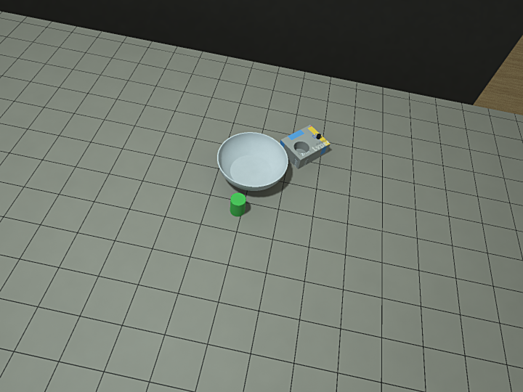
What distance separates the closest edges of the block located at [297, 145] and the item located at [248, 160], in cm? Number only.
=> 2
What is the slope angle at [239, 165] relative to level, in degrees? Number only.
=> 0
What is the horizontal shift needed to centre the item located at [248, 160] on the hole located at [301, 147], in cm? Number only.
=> 9
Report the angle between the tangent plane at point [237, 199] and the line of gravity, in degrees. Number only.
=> 89
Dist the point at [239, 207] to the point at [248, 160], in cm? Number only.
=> 11
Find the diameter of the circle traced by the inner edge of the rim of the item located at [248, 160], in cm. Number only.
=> 11
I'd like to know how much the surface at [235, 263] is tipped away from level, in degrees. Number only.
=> 0
